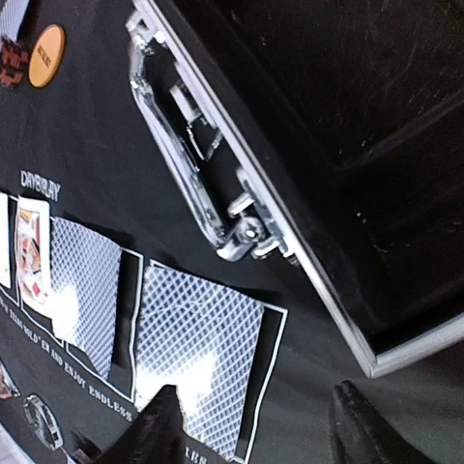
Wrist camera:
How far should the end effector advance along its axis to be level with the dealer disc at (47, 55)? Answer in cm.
I'd say 16.2 cm.
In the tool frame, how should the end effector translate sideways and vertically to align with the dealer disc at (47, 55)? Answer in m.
Move the gripper 0.151 m left and 0.124 m up.
